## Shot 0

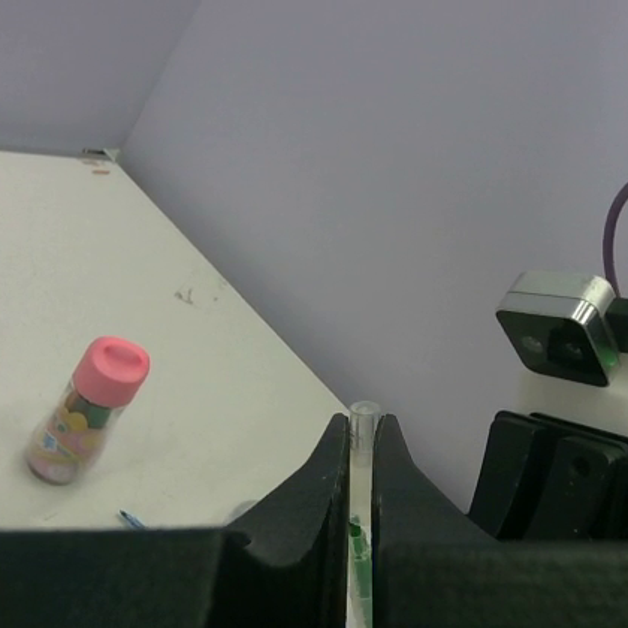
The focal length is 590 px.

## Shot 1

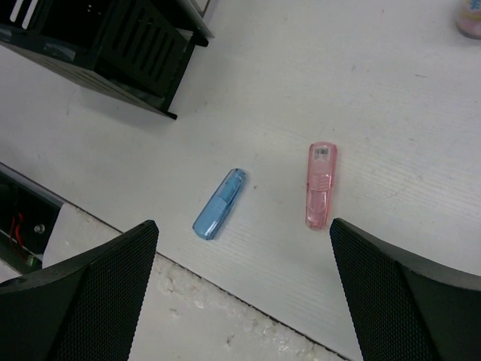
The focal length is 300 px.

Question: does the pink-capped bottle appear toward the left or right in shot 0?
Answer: left

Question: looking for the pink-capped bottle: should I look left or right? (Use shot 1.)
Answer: right

